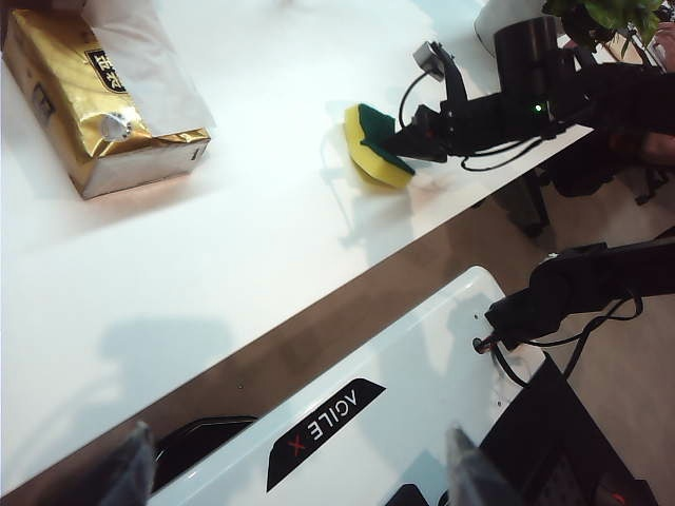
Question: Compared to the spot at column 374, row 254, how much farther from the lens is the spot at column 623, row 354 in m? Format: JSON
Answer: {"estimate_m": 1.569}

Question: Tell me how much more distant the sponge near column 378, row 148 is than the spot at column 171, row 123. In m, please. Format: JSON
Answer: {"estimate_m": 0.175}

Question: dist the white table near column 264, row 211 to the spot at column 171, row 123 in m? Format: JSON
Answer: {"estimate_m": 0.124}

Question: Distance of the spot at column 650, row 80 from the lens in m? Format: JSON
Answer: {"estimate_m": 0.412}

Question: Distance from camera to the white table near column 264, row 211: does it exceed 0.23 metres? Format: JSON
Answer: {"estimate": true}

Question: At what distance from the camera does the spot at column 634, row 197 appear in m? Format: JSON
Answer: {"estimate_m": 2.843}

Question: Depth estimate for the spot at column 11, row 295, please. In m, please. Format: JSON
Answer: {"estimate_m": 0.330}

